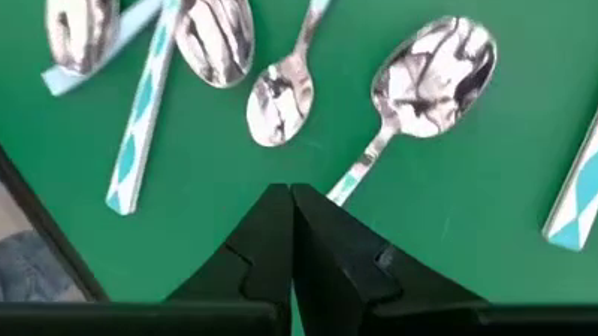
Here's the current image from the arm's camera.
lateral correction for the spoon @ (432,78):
right
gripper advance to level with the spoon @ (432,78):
10 cm
